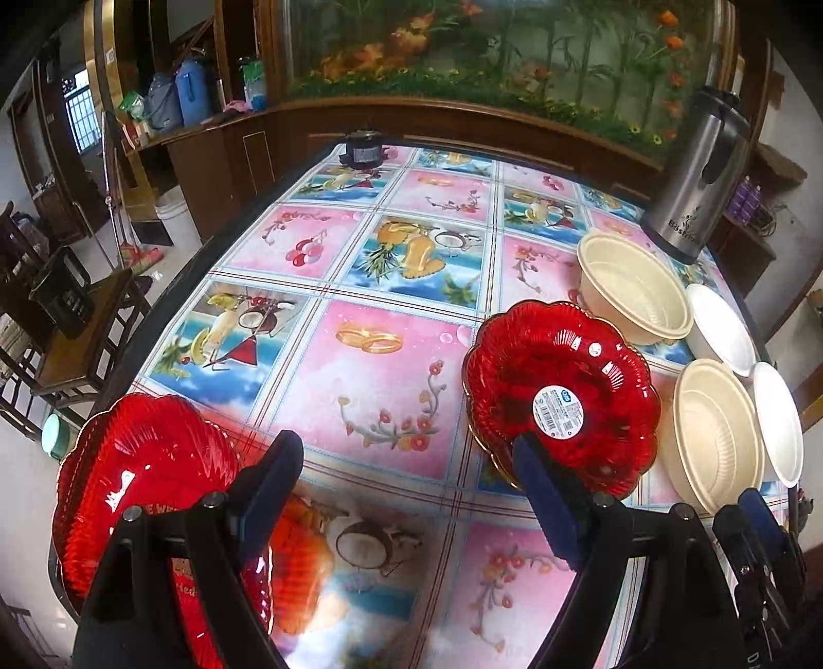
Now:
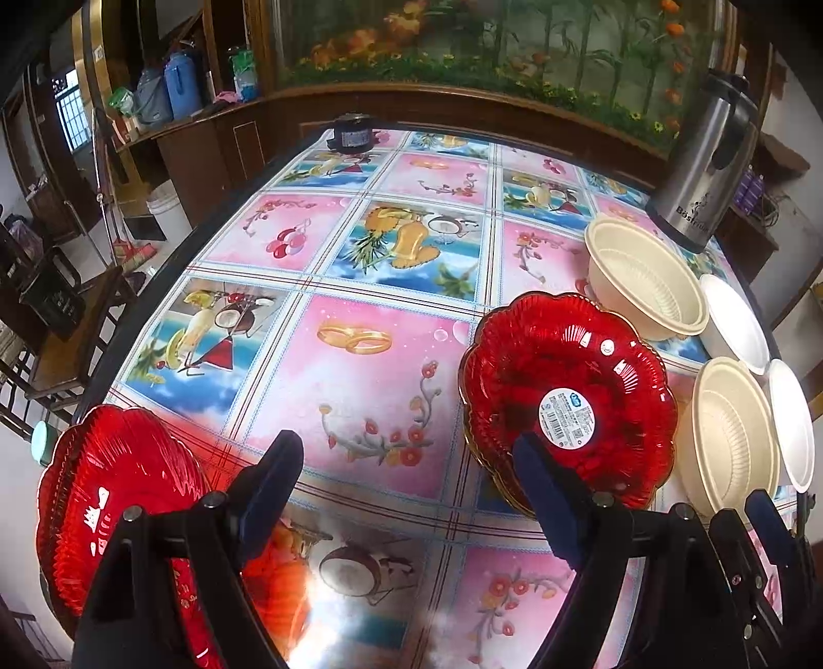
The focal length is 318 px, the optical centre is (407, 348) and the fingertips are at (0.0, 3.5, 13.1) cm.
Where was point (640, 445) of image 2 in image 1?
[625, 437]
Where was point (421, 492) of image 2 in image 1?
[428, 473]
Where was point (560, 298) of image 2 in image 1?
[552, 306]
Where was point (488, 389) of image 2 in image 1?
[488, 384]
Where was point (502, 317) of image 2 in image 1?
[500, 322]
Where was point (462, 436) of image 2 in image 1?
[465, 424]
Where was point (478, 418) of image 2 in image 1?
[479, 409]
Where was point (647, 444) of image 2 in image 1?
[631, 436]
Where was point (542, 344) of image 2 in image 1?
[536, 346]
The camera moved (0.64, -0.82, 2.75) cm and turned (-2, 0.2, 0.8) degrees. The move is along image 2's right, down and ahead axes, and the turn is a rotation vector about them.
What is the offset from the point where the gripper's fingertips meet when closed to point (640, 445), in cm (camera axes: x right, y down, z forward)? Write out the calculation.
Match in image 1: (625, 437)
Lens distortion: too large to triangulate
Estimated depth ≈ 16.7 cm
Right of the camera ≈ 16.0 cm
Down from the camera ≈ 6.7 cm
From the fingertips = (right, down, depth) - fingertips = (16.0, 6.7, 16.7) - (0.0, 3.5, 13.1) = (16.0, 3.2, 3.6) cm
Between the fingers? no
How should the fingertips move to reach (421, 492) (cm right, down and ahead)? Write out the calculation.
Match in image 1: (428, 473)
Lens distortion: too large to triangulate
Estimated depth ≈ 16.4 cm
Right of the camera ≈ 0.8 cm
Down from the camera ≈ 8.0 cm
From the fingertips = (right, down, depth) - fingertips = (0.8, 8.0, 16.4) - (0.0, 3.5, 13.1) = (0.8, 4.5, 3.3) cm
Between the fingers? no
